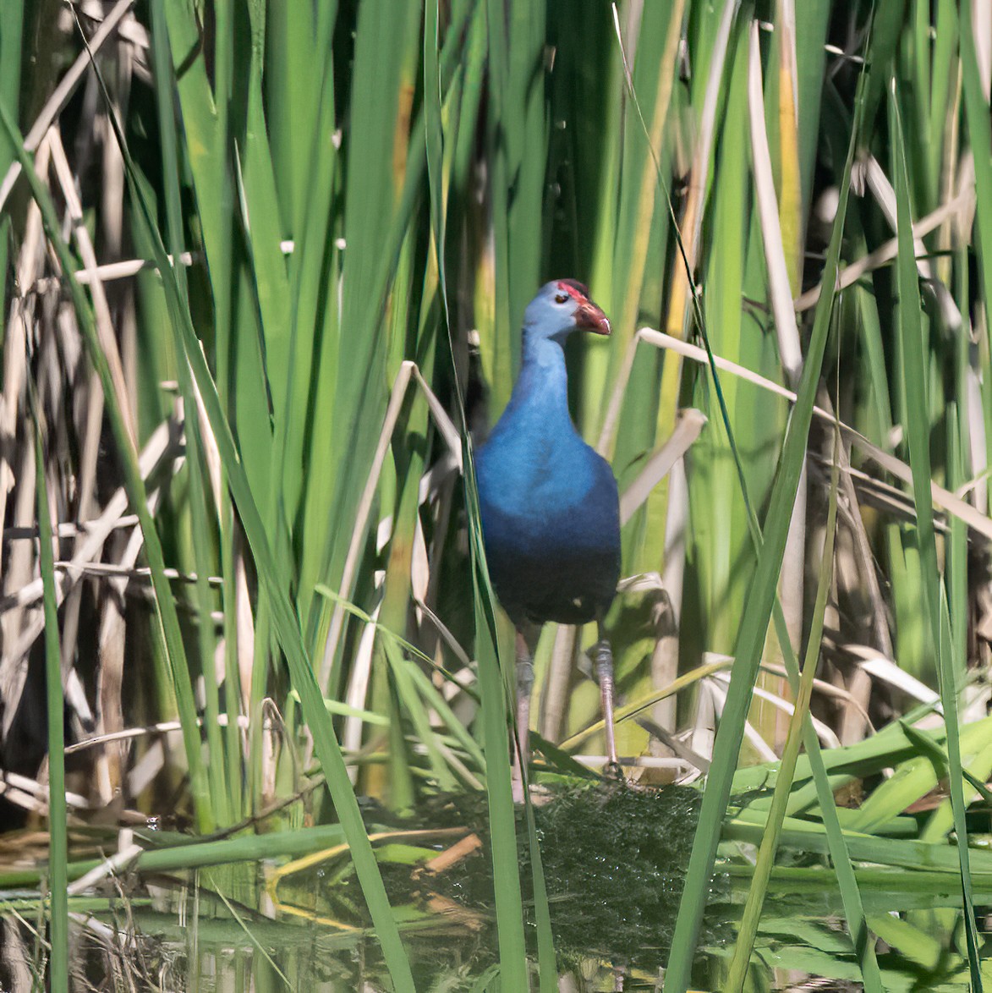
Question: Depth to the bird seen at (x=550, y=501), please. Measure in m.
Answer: 1.28 meters

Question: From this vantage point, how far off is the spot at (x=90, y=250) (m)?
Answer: 1.29 meters

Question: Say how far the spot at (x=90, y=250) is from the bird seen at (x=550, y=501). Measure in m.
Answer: 0.47 meters

